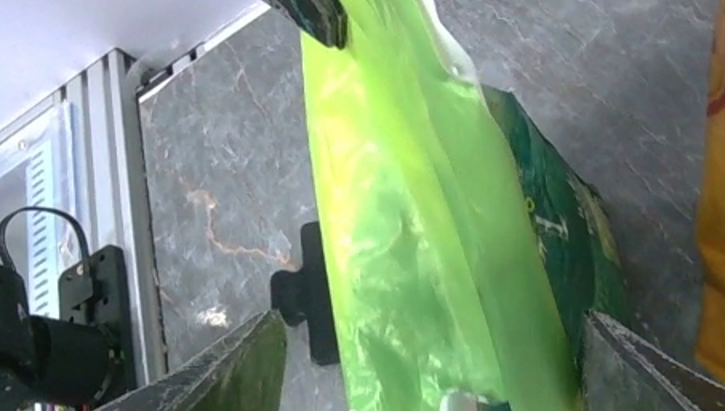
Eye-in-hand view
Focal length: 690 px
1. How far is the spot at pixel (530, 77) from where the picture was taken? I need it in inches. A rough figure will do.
That's 17 inches.
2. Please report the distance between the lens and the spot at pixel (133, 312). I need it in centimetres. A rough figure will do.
Estimated at 56 centimetres.
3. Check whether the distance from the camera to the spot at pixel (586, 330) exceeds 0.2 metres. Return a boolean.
false
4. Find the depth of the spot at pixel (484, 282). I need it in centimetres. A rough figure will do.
17 centimetres.
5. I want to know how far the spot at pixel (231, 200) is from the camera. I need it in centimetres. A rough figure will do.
Close to 55 centimetres.
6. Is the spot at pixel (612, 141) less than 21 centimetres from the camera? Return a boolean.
false
